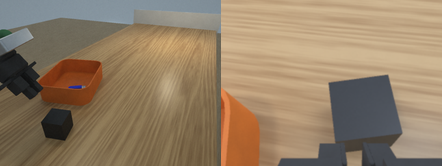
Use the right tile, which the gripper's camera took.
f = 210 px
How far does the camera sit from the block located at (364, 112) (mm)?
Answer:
Close to 147mm.
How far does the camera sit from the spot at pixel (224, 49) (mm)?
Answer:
Close to 244mm.
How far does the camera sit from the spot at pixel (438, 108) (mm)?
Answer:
Close to 190mm.
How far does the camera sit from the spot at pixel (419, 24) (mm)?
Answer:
Close to 237mm.
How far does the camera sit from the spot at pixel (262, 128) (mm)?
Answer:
Close to 195mm.
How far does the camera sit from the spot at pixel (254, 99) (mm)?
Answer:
Close to 210mm.
